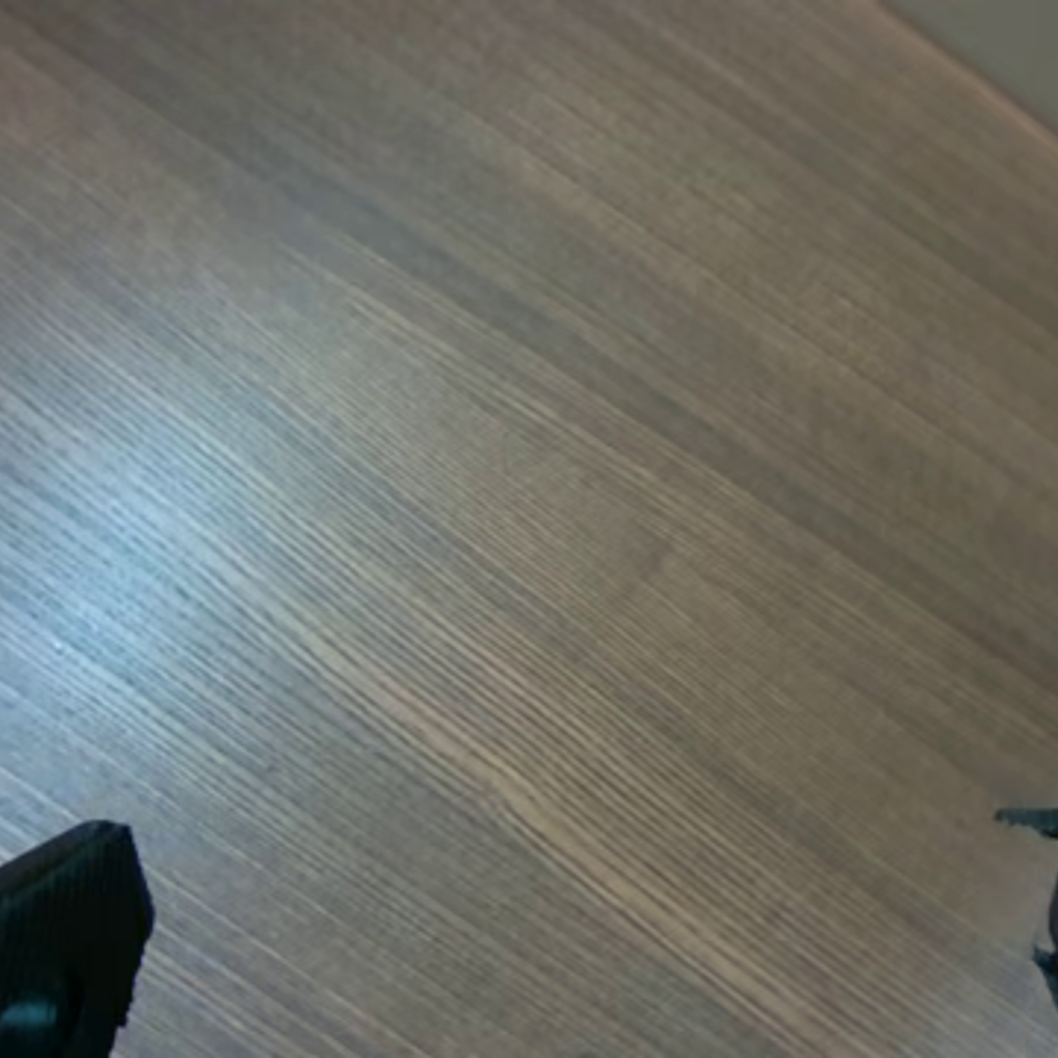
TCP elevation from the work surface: 6.9 in
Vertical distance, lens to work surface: 10.7 in
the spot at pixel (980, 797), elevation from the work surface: 0.0 in
